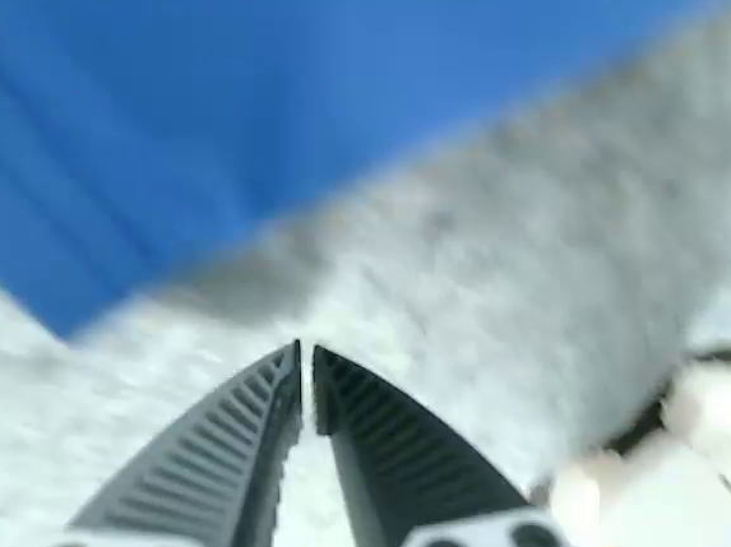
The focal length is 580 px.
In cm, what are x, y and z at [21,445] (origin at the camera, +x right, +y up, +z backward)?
(-9.1, -4.5, -15.1)

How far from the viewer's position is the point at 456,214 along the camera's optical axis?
0.139m

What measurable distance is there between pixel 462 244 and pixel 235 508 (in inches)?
3.35

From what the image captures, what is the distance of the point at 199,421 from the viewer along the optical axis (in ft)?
0.335

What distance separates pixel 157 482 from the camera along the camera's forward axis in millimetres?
88

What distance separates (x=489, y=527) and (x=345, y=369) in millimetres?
52

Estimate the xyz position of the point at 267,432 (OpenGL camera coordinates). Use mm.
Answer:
(-17, -27, -100)

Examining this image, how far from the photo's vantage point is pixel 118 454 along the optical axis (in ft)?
0.541

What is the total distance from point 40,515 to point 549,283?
16.0cm

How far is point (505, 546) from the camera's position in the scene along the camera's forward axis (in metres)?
0.074

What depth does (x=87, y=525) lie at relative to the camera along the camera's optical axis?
7.9cm

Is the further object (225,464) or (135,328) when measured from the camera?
(135,328)

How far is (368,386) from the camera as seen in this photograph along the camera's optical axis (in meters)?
0.117

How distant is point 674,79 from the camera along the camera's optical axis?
5.16 inches

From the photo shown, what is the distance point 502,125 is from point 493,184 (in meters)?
0.014

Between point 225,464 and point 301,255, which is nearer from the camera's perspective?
point 225,464

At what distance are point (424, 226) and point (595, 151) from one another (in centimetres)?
4.3

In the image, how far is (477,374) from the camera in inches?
7.29

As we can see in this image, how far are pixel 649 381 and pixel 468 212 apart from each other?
13.9cm

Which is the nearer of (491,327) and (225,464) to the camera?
(225,464)

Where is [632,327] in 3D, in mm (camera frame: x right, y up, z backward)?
(90, -18, -200)
